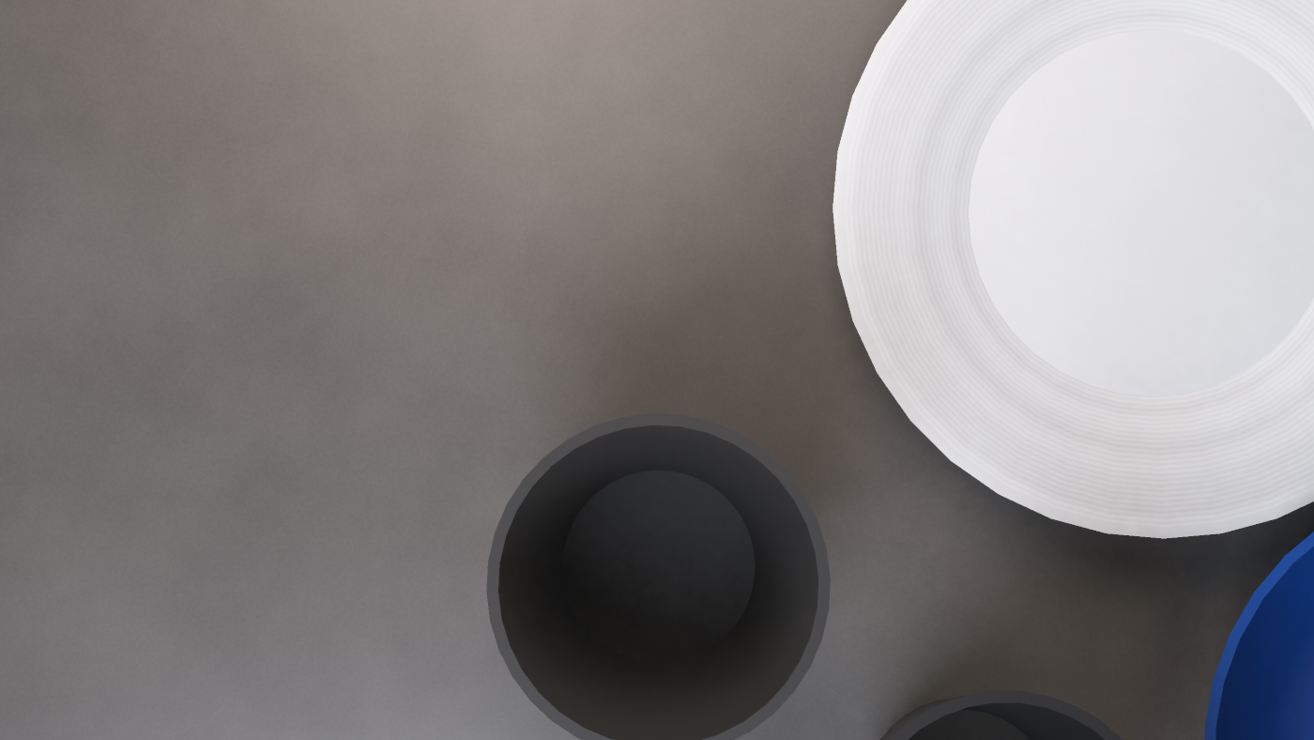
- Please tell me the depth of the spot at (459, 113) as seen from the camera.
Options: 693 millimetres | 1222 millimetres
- 693 millimetres
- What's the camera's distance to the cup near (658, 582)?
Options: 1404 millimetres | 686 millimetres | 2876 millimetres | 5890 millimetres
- 686 millimetres
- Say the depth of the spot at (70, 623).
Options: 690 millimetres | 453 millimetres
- 690 millimetres
